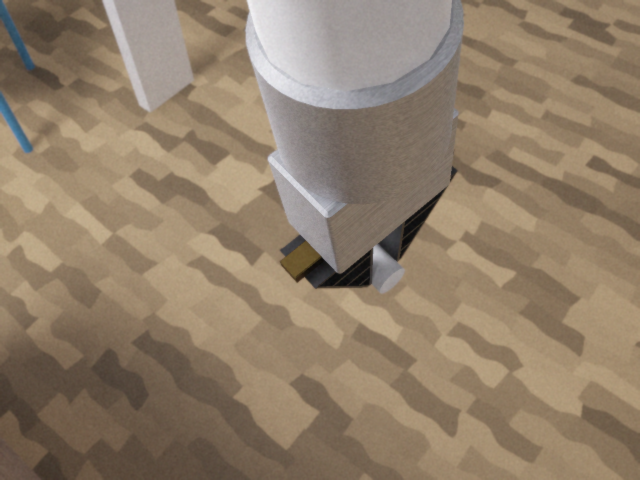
**Question:** depth from camera for point (416,50)
[1] 0.3 feet [2] 0.5 feet
**Answer:** [2] 0.5 feet

**Question:** I'd like the distance from the camera to point (83,350).
[1] 7.8 feet [2] 12.2 feet [3] 19.1 feet [4] 5.0 feet
**Answer:** [4] 5.0 feet

**Question:** Depth-wise, point (413,100) or point (348,325): which comes first?
[1] point (413,100) [2] point (348,325)
**Answer:** [1] point (413,100)

**Question:** What's the distance to point (80,329) from the camera position?
[1] 10.0 feet [2] 5.1 feet
**Answer:** [2] 5.1 feet

**Question:** Which of the two, point (264,138) or point (265,455), is further from the camera?
[1] point (265,455) [2] point (264,138)
**Answer:** [2] point (264,138)

**Question:** How far is point (83,350) to point (413,100)?
[1] 4.9 feet [2] 2.9 feet [3] 1.7 feet [4] 1.0 feet
**Answer:** [1] 4.9 feet

